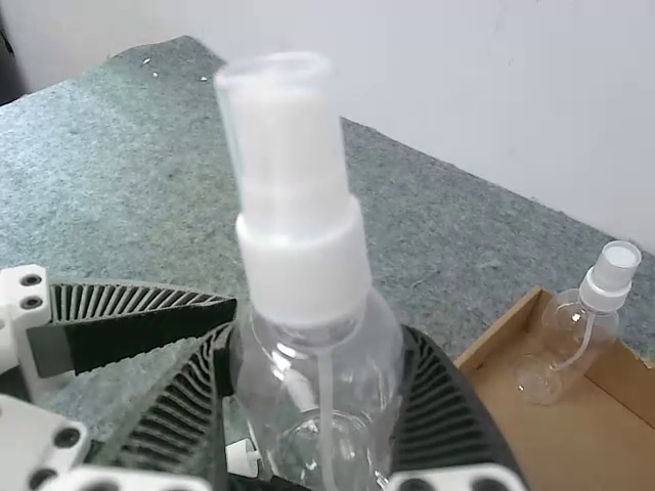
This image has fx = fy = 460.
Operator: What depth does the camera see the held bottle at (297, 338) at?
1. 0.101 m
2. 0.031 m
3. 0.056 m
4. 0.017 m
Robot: 1
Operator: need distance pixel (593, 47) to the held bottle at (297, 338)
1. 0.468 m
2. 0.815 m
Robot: 1
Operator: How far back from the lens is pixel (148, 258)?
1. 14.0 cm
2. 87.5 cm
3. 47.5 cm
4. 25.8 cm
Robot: 3
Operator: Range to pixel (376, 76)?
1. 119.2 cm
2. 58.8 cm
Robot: 2
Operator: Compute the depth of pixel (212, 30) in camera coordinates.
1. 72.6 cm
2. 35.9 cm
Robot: 1
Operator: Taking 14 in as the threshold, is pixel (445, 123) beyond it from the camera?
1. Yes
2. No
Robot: 1
